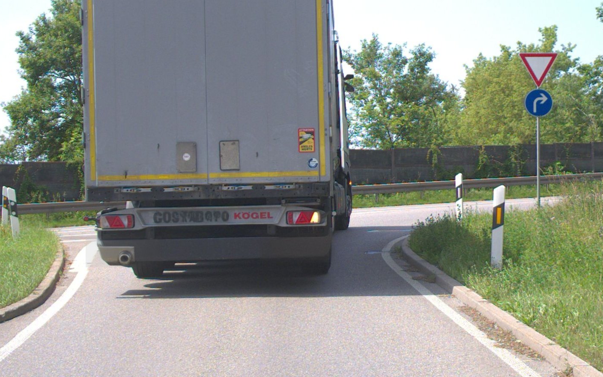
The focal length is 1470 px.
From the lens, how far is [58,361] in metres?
10.6

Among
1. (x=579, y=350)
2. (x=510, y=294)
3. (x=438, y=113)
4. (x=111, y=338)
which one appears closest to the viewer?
(x=579, y=350)

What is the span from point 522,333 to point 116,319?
182 inches

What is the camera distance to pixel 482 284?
48.1 feet

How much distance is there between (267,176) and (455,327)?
125 inches

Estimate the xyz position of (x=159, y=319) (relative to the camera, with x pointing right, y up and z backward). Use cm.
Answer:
(-128, -117, -1327)

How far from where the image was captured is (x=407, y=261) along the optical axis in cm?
1968

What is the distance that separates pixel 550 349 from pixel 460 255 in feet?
23.2

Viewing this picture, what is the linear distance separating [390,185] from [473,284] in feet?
118

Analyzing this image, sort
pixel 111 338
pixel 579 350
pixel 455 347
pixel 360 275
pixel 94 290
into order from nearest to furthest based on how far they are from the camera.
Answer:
pixel 579 350 → pixel 455 347 → pixel 111 338 → pixel 94 290 → pixel 360 275

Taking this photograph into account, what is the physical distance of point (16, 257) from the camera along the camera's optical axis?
18.7 meters

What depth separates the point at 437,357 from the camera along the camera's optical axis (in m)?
10.6

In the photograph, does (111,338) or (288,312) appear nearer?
(111,338)

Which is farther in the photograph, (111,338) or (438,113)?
(438,113)

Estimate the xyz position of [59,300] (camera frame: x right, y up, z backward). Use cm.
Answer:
(-249, -114, -1519)

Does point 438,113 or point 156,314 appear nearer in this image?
point 156,314

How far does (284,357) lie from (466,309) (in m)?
3.58

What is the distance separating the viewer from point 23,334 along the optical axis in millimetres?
12180

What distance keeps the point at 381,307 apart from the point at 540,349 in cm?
366

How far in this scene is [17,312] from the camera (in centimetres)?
1322

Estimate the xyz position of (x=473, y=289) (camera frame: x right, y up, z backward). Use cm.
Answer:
(175, -102, -1489)

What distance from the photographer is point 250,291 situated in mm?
15673

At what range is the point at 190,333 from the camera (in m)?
12.2
